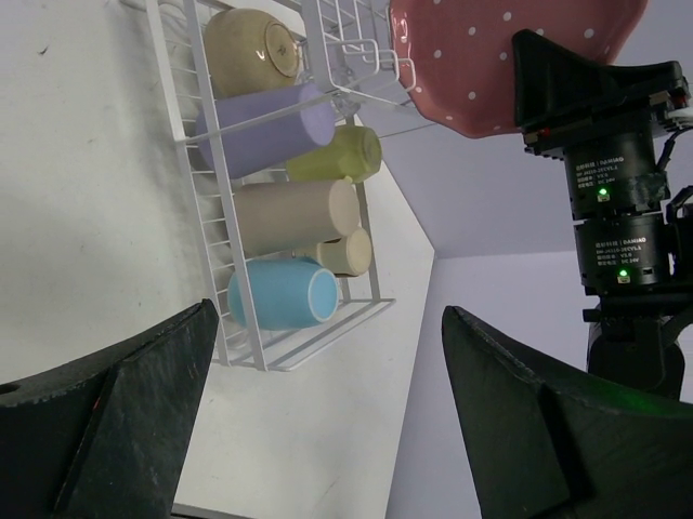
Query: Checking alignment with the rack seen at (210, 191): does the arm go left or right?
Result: Pretty sure it's left.
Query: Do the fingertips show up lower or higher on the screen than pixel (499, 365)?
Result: The fingertips are higher in the camera image.
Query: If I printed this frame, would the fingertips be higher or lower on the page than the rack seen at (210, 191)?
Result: The fingertips are lower in the frame.
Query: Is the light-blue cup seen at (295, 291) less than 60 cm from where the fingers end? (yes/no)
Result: yes
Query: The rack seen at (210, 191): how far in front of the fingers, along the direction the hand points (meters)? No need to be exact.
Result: Still 0.31 m.
